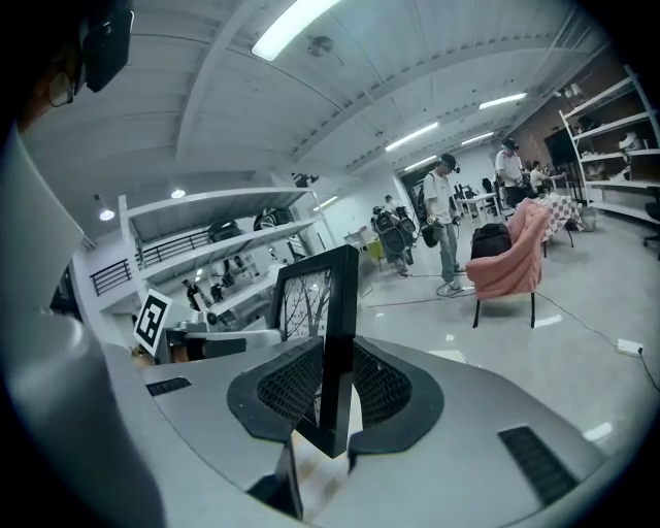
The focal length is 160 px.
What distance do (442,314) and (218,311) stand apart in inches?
79.06

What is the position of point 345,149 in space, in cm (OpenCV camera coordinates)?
(22.4, -261.4, 310.7)

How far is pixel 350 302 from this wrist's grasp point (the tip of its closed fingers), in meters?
0.031

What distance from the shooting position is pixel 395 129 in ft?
9.026

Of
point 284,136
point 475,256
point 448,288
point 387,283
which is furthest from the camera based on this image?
point 387,283

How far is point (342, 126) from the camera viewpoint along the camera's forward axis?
1996 mm

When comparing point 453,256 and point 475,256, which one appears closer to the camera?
point 475,256

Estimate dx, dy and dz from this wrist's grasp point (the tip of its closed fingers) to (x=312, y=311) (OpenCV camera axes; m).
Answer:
(-0.012, -0.012, 0.020)

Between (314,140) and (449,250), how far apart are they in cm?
268.3

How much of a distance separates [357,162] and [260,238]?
381.8cm

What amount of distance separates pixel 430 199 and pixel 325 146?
2.364 metres

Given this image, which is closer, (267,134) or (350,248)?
(350,248)

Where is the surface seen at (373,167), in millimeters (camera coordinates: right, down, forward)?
(1252, -3188, 4660)

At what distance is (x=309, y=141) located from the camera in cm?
228.4

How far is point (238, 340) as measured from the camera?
121mm

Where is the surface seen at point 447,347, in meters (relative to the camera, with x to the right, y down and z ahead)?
(0.905, 0.685, 1.030)

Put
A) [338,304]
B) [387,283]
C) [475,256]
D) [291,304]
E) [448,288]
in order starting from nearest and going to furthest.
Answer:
[338,304]
[291,304]
[475,256]
[448,288]
[387,283]

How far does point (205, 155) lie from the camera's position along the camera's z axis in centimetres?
144.6

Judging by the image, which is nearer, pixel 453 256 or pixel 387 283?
pixel 453 256

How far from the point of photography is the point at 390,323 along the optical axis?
171.5 centimetres

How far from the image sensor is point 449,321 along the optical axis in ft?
4.181

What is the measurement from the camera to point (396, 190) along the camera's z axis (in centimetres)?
467.3

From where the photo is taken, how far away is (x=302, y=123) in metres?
1.854

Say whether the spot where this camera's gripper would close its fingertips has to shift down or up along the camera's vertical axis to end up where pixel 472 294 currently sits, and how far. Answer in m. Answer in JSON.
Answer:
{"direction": "down", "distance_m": 0.294}

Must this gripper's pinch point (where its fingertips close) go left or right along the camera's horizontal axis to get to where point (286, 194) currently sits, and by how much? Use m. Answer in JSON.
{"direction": "left", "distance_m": 0.592}

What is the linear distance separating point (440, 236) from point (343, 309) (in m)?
2.133

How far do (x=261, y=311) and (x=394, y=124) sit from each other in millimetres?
4392
